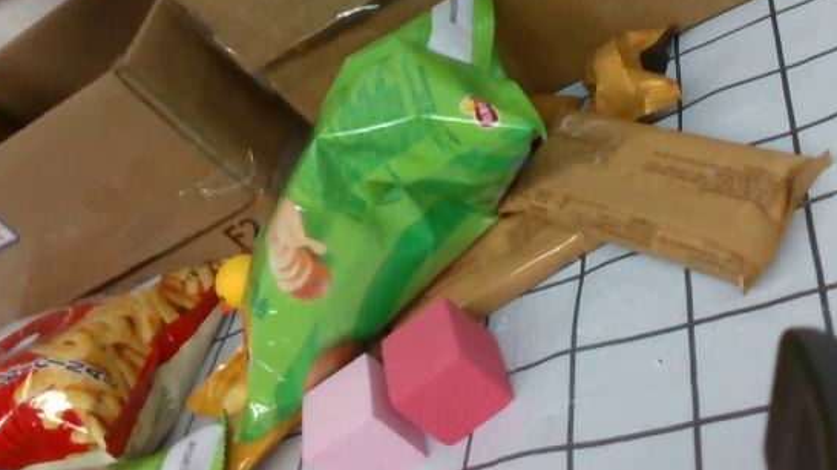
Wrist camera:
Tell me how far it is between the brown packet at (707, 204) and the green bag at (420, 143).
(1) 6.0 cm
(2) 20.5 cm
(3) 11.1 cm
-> (3)
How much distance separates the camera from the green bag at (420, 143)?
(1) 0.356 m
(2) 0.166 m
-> (1)
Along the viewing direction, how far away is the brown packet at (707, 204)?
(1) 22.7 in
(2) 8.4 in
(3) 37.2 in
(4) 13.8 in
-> (4)
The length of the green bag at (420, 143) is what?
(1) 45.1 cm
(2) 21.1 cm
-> (2)
